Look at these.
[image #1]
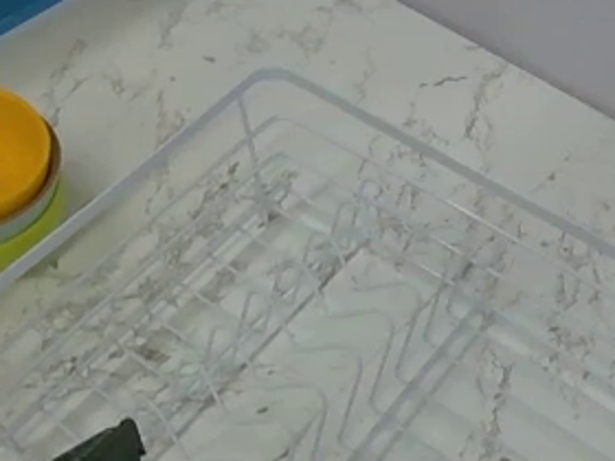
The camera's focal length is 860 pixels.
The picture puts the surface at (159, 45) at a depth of 77.3 centimeters.
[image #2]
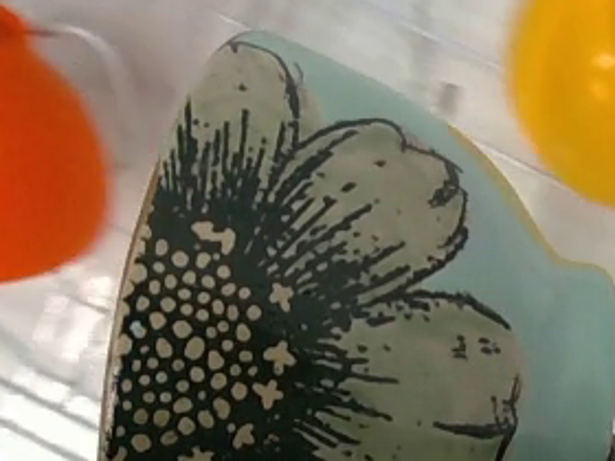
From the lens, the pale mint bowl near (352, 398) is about 10.5 centimeters away.
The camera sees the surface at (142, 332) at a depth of 10.4 centimeters.
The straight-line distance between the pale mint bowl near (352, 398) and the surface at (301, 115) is 3.9 centimeters.
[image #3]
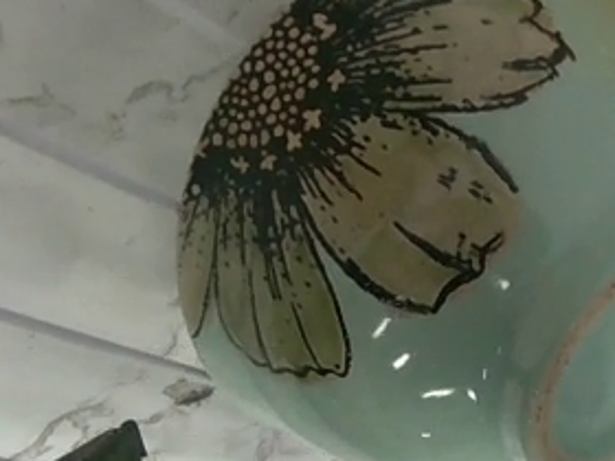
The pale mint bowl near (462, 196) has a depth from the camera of 13.1 centimeters.
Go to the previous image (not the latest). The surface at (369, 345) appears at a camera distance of 10.7 centimeters.
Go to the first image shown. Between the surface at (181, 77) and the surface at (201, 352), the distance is 27.1 centimeters.
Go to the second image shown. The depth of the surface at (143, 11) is 36.6 centimeters.
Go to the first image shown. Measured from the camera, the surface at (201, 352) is 57.1 centimeters away.
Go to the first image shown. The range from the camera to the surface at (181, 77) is 74.5 centimeters.
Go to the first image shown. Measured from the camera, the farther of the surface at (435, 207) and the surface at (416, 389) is the surface at (435, 207).
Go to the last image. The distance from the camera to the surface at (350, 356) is 13.7 centimeters.
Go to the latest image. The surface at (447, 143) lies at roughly 13.3 centimeters from the camera.
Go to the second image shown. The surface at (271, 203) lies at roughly 11.1 centimeters from the camera.
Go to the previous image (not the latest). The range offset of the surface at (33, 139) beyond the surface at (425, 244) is 14.9 centimeters.
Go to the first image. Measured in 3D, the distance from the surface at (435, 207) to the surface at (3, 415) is 33.2 centimeters.
